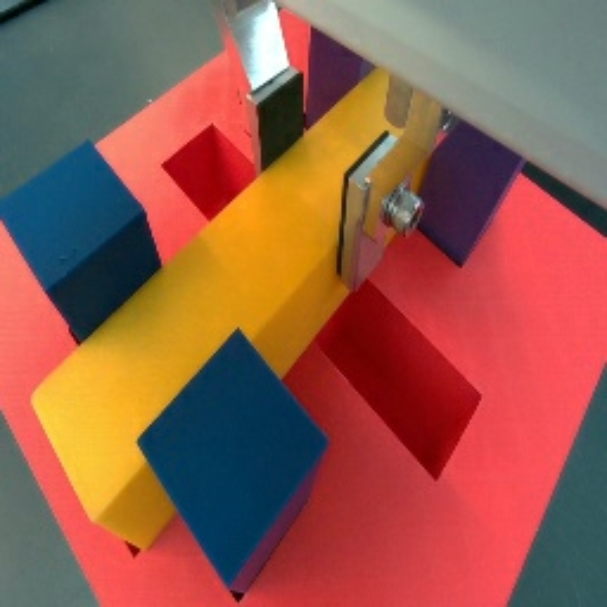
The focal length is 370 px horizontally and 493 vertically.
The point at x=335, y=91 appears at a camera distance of 17.3cm.
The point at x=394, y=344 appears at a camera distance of 17.3cm.
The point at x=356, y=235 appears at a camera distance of 11.6cm.
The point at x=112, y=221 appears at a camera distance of 10.2cm.
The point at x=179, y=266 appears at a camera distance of 12.1cm.
